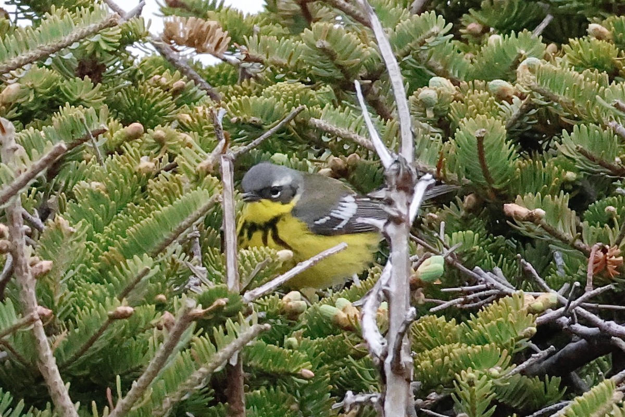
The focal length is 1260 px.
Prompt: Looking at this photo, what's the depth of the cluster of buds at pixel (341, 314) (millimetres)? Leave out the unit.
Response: 681

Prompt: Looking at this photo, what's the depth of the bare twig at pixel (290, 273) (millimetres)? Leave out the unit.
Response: 656

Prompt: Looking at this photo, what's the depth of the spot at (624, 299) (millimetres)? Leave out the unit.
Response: 751

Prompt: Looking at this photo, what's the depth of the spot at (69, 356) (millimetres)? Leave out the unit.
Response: 625

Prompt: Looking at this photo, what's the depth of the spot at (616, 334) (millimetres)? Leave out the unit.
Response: 686

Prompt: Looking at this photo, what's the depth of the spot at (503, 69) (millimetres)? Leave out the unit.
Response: 870

